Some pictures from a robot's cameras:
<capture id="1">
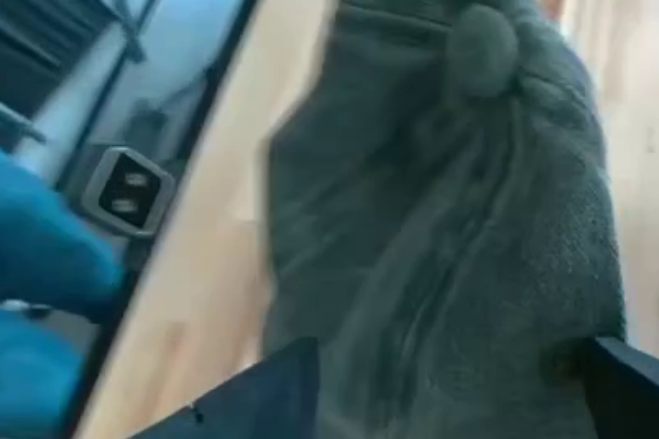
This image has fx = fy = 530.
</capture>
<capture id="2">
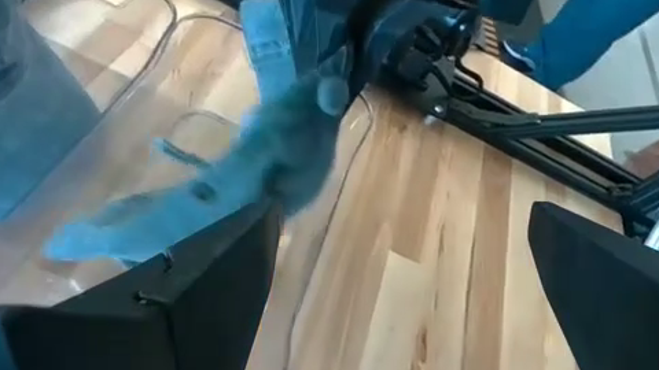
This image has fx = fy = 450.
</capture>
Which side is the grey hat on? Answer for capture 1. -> right
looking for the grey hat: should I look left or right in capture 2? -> left
